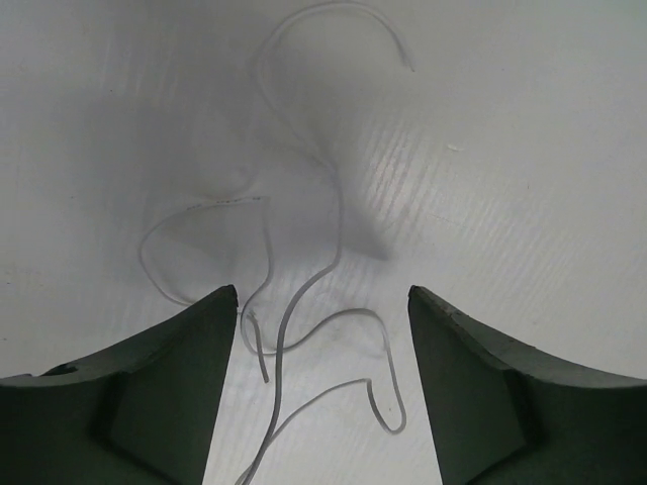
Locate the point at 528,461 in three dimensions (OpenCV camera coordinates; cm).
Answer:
(3.3, 3.5, 6.4)

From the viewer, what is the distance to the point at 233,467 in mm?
201

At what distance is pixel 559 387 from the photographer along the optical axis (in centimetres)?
5.4

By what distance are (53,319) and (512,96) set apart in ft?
0.65

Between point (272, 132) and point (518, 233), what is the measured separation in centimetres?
11.2

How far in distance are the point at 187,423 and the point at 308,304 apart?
8.0 cm

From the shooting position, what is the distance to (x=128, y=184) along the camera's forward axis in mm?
140

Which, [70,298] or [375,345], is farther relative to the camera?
[375,345]

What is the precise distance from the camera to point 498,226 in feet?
0.55

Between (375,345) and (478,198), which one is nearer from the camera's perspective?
(478,198)

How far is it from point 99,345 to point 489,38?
0.19 meters

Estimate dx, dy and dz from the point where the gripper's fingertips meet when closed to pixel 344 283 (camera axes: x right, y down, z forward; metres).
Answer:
(0.010, -0.003, 0.019)

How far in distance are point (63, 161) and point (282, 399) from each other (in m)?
0.13

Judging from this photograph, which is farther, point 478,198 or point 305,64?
point 478,198

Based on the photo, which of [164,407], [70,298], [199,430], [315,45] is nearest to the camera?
[164,407]

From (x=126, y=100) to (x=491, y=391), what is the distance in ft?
0.44

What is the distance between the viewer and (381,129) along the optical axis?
145 millimetres

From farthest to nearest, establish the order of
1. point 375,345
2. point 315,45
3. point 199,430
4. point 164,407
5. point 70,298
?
point 375,345 → point 70,298 → point 315,45 → point 199,430 → point 164,407

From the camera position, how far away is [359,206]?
0.16 metres

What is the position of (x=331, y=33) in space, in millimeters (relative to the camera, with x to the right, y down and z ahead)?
(2, -71, 130)

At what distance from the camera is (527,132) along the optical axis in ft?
0.50

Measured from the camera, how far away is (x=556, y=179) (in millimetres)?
163

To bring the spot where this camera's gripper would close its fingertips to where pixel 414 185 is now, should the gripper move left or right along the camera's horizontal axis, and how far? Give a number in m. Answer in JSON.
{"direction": "right", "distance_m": 0.037}

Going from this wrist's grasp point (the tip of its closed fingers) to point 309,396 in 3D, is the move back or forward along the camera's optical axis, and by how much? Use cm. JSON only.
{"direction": "forward", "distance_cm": 4.0}

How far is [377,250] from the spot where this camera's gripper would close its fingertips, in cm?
3.2

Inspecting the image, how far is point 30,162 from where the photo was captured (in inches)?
5.22

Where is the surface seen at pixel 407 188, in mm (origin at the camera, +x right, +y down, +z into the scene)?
(33, -24, 155)
